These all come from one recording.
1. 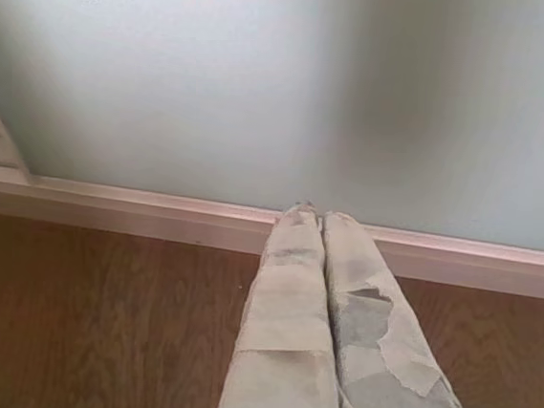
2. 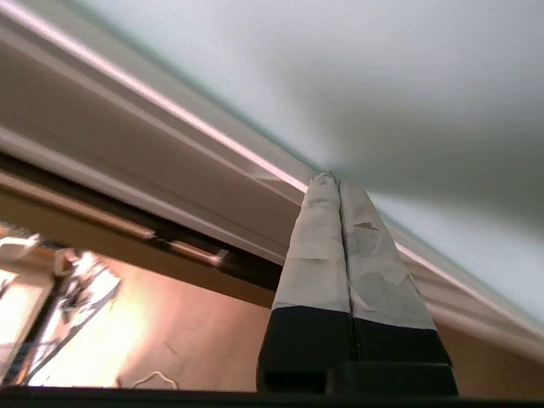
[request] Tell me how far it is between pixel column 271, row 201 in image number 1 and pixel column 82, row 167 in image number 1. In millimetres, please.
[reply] roughly 216 mm
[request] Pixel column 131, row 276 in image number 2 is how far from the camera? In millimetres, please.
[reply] roughly 2446 mm
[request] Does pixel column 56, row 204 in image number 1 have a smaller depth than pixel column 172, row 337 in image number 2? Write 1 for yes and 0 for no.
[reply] 1
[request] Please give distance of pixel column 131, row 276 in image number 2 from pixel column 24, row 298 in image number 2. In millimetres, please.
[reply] roughly 1348 mm
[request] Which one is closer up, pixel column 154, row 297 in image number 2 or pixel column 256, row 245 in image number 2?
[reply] pixel column 256, row 245 in image number 2
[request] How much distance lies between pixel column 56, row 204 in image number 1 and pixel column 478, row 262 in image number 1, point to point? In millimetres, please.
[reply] roughly 505 mm
